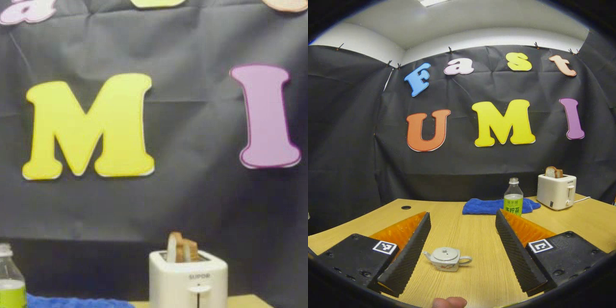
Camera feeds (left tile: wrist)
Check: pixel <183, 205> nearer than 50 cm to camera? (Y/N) N
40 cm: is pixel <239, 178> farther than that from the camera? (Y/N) Y
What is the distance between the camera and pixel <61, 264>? 68.7 cm
